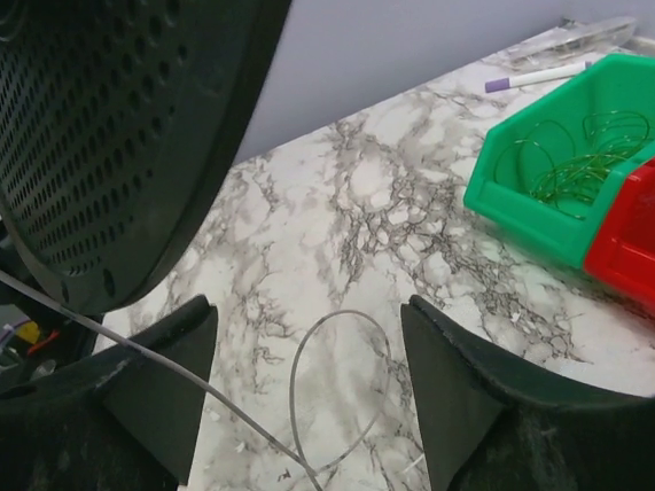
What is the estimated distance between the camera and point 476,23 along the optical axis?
0.70 meters

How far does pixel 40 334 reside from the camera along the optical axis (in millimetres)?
532

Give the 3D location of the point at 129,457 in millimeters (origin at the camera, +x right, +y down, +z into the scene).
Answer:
(-37, 40, 84)

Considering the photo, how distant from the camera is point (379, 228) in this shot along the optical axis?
0.46 meters

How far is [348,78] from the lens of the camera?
0.72m

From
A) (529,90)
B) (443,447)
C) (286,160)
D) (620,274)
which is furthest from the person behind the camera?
(286,160)

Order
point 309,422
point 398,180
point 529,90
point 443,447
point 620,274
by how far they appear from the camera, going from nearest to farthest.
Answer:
point 443,447
point 620,274
point 309,422
point 398,180
point 529,90

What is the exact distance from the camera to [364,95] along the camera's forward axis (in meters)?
0.74

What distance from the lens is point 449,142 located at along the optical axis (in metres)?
0.54

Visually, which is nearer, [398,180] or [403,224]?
[403,224]

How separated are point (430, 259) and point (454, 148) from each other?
0.18 meters

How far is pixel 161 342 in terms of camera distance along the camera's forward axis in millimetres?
102

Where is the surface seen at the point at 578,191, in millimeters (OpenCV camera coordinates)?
(220, -48, 391)

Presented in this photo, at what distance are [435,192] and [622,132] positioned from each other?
176 mm

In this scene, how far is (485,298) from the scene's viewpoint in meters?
0.35

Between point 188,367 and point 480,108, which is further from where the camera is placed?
point 480,108

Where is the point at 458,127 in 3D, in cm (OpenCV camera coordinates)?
(16.1, -14.5, 55.5)

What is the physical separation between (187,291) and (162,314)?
0.04 m

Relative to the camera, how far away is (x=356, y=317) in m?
0.38

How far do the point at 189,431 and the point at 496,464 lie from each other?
8.3 centimetres

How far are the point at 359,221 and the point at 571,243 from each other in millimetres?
222

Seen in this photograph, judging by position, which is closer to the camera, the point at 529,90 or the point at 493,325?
the point at 493,325

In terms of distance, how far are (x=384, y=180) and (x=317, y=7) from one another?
314 millimetres
